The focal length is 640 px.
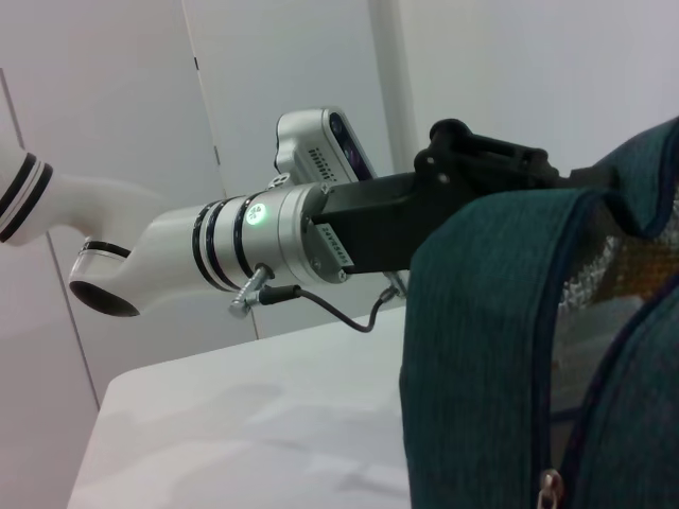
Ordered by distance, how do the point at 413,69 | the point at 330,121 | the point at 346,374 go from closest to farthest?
the point at 330,121
the point at 346,374
the point at 413,69

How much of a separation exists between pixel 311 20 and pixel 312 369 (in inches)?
28.79

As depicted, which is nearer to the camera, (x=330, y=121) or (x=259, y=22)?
(x=330, y=121)

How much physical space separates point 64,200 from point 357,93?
0.79m

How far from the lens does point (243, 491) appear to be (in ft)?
1.23

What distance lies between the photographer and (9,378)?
121.5 cm

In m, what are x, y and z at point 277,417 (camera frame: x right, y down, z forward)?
(-0.049, 0.115, 0.459)

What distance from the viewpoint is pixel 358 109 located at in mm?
1113

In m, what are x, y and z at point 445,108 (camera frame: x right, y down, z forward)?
(0.148, -0.223, 0.968)

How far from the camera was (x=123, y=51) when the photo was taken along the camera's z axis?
3.643 feet

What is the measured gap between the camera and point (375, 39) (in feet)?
3.60

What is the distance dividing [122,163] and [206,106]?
0.608 ft

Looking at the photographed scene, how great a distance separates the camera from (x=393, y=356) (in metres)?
0.54

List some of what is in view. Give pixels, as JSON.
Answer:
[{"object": "bag", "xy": [488, 350]}]

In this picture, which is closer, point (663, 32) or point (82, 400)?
point (663, 32)

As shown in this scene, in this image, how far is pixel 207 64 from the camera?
110.3cm

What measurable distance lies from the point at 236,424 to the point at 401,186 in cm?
25.6

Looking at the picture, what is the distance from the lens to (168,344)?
1.26 m
